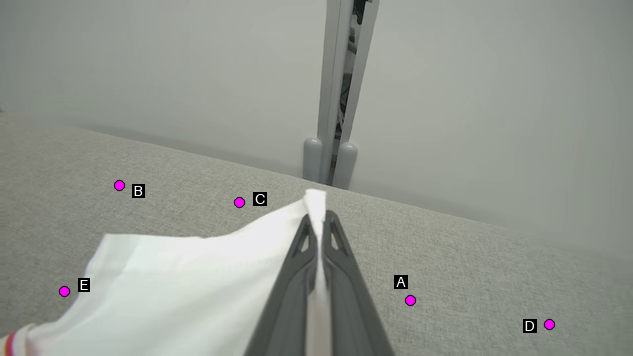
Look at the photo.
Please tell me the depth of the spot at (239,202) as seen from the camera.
about 207 millimeters
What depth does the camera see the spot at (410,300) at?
about 159 millimeters
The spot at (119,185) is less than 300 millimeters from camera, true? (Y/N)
Y
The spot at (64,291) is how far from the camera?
about 142 millimeters
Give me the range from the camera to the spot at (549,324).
about 156 millimeters
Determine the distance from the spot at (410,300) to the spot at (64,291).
about 216 millimeters
